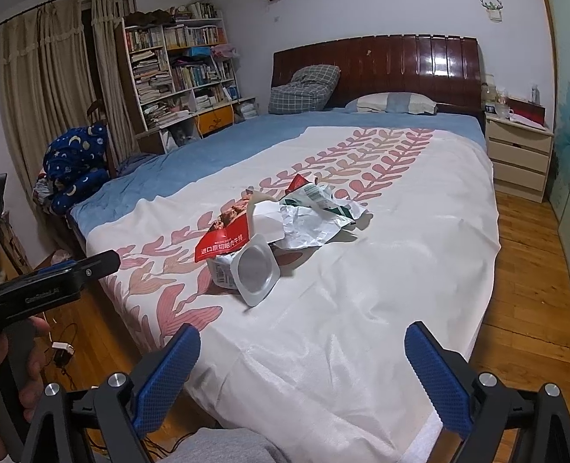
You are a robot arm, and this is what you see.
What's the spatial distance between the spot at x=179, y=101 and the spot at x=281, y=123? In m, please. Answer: 1.35 metres
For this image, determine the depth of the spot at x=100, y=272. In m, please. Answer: 0.17 metres
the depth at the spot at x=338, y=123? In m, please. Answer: 1.32 metres
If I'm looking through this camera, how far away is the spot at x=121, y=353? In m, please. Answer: 0.92 metres
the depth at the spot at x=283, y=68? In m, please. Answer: 2.20 metres
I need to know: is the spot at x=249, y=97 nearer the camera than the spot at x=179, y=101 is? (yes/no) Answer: No
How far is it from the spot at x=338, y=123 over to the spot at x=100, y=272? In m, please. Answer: 1.37 metres
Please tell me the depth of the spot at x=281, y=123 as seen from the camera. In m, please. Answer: 1.61 metres
